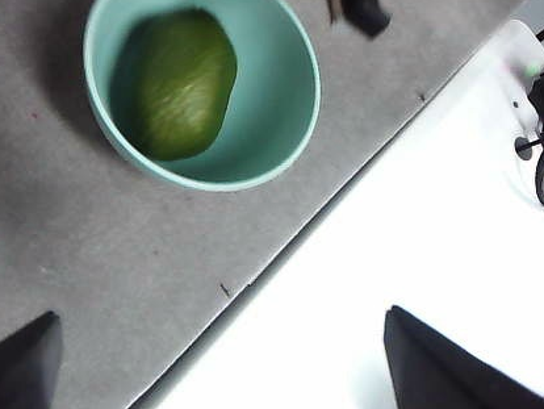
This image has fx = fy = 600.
Aiming the tool tip at the avocado without moving forward requires 25 millimetres to the left and 13 millimetres up.
To center on the teal bowl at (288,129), the arm must translate right.
Along where the gripper points, the separation between its tips and the teal bowl is 209 millimetres.
